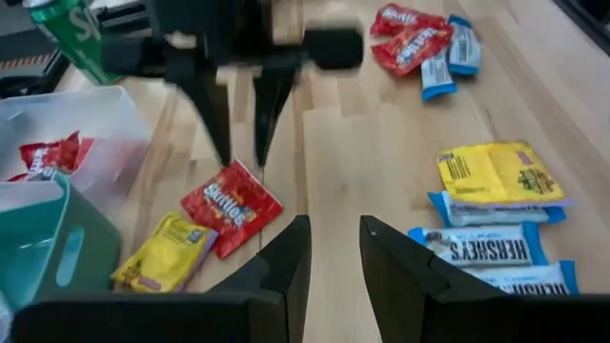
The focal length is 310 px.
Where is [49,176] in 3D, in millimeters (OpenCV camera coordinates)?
(-272, 2, 321)

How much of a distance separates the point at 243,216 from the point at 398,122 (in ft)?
0.595

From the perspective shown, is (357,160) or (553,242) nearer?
(553,242)

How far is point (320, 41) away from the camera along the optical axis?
0.653ft

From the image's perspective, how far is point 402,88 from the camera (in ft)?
1.127

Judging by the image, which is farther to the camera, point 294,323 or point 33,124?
point 33,124

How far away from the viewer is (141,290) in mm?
249

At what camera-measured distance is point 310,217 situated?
0.277 m

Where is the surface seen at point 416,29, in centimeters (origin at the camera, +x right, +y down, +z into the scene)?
(12.9, -17.2, 36.2)

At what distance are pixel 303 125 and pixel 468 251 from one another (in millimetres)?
202

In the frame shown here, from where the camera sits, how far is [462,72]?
326 mm

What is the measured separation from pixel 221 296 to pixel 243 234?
24.8 cm

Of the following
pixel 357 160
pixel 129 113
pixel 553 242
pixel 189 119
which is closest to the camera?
pixel 553 242

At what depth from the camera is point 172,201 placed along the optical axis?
0.318 m

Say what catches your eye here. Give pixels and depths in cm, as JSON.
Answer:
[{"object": "red packet", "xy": [231, 204], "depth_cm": 29.3}]

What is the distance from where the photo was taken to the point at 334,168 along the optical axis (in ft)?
0.989

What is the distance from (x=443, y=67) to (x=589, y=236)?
0.651 ft

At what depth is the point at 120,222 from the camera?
316mm
